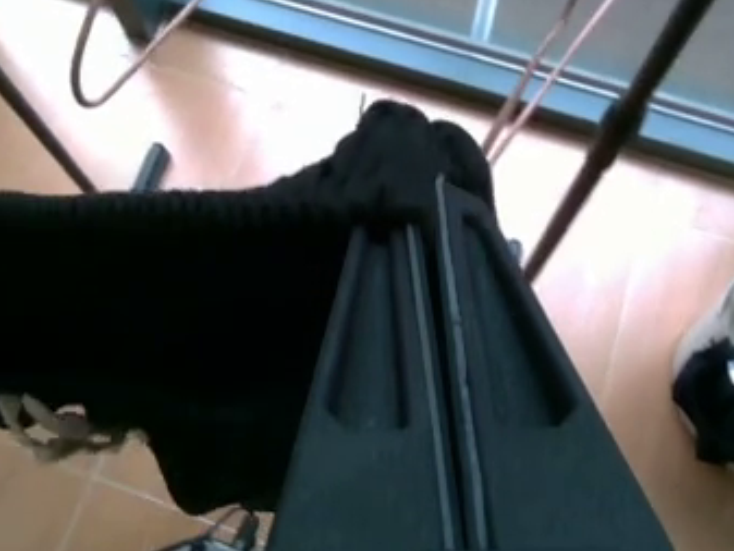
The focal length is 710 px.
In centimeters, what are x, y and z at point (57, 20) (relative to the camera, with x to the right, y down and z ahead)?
(-68.6, -56.5, 153.2)

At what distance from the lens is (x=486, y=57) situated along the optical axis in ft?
4.703

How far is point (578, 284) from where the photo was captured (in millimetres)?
1353

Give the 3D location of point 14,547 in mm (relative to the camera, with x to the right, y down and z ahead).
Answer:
(-601, 463, 1219)

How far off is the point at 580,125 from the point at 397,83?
1.270 ft

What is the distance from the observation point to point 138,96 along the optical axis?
1.473 meters

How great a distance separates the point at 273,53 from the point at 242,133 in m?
0.204

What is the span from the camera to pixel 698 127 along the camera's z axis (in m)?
1.400

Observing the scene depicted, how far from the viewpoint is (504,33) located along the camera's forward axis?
1.381m

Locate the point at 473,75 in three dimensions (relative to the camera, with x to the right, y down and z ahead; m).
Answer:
(0.218, -0.409, 1.422)

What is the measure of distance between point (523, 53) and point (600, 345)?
23.65 inches

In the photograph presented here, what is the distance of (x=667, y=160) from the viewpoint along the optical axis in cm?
143.1

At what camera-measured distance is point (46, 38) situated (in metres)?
1.518

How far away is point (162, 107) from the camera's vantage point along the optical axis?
1463 millimetres

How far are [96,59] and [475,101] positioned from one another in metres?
0.821

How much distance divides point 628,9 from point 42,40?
47.64 inches

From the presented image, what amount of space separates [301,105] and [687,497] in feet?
3.406

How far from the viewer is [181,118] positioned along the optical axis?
1.456m
